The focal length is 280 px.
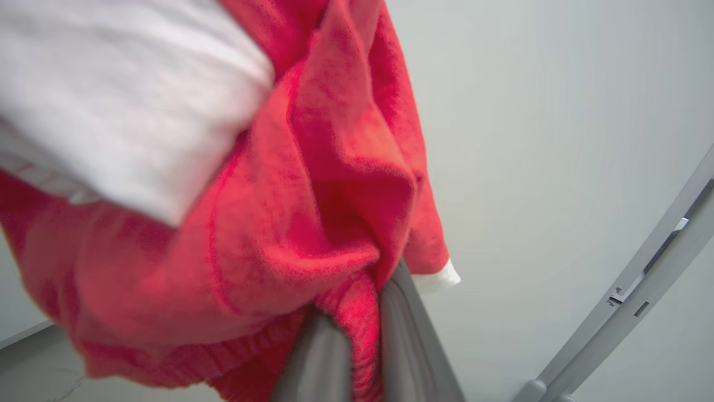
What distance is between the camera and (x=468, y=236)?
567mm

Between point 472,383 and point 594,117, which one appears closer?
point 594,117

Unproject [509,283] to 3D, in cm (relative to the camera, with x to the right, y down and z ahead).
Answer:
(31.5, 17.2, 56.0)

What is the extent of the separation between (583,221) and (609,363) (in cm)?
30.7

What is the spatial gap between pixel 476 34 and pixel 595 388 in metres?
0.75

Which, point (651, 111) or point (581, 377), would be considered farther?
point (581, 377)

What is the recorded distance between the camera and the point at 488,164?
0.52m

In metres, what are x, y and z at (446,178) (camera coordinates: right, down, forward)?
(0.182, -0.044, 0.553)

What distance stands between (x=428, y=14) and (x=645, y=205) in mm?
510

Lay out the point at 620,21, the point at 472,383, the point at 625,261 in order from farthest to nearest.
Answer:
1. the point at 472,383
2. the point at 625,261
3. the point at 620,21

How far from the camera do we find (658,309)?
1.571 feet

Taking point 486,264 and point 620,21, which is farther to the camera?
point 486,264

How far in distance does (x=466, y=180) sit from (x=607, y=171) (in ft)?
0.77

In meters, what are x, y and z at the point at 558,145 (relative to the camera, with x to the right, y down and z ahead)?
(0.358, -0.097, 0.477)

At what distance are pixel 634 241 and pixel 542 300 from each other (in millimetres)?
194

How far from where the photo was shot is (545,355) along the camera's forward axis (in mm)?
564

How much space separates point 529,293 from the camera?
55.1cm

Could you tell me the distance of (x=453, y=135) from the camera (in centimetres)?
52.8

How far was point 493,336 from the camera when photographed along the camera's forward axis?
0.59 meters

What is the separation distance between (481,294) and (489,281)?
0.04 meters

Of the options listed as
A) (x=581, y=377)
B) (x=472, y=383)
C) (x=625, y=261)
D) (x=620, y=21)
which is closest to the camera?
(x=620, y=21)

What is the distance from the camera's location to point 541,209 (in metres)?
0.51

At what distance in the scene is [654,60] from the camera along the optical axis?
1.310ft
